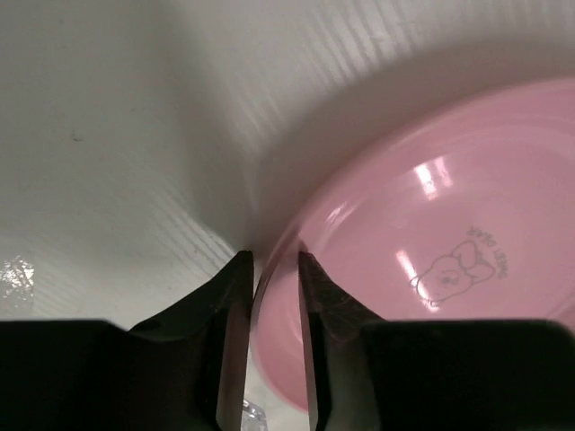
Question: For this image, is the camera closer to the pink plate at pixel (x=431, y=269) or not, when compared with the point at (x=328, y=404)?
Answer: no

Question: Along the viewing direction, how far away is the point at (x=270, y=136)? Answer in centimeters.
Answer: 12.3

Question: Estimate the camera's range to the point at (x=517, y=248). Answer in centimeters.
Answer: 15.9

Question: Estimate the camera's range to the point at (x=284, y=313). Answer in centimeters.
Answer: 15.9

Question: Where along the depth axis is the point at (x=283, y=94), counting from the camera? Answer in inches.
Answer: 4.5

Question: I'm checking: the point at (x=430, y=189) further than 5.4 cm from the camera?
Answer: yes

